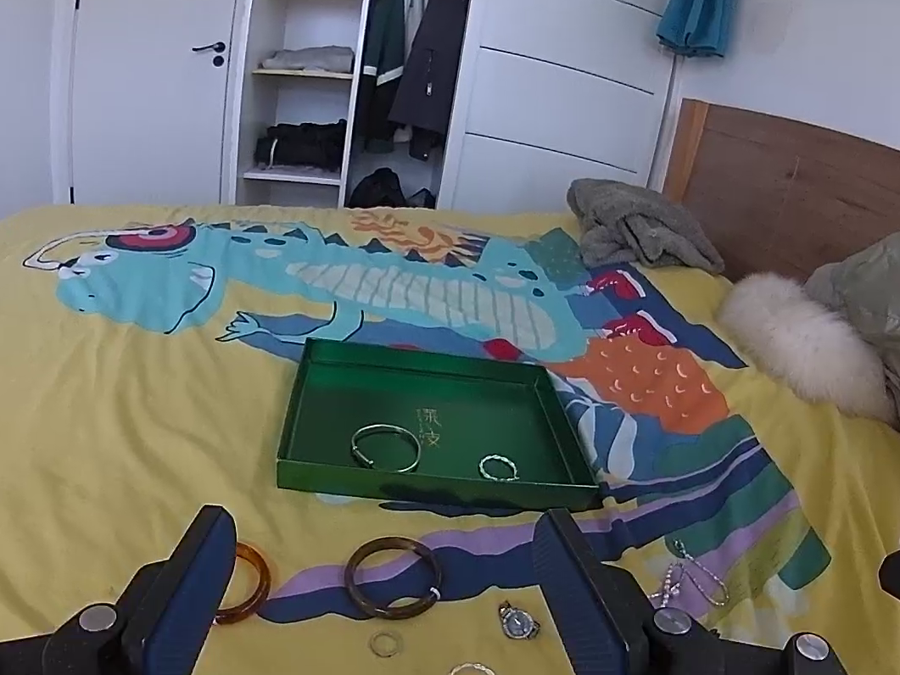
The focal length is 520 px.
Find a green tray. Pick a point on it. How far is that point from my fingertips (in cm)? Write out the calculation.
Where the fingertips would meet: at (383, 511), depth ~ 13.1 cm
Green tray: at (464, 407), depth ~ 60.1 cm
Ahead = object depth - fingertip depth = 60.1 - 13.1 = 47.0 cm
Right of the fingertips ~ 9.3 cm
Down from the fingertips ~ 0.2 cm
Total distance = sqrt(ahead**2 + right**2 + down**2) = sqrt(47.0**2 + 9.3**2 + 0.2**2) = 47.9 cm
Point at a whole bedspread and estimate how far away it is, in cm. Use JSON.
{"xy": [12, 431], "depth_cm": 44.9}
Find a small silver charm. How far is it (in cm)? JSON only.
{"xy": [516, 622], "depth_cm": 36.8}
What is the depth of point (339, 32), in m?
1.832
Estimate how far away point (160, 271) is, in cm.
82.4
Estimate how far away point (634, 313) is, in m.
0.816
